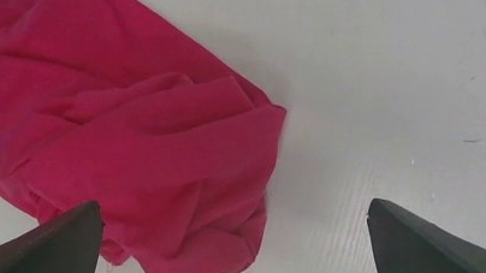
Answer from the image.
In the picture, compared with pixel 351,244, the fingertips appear higher.
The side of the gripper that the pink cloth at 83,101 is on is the left.
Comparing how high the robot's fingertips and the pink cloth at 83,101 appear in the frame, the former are lower.
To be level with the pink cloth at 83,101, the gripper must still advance 5.9 in.
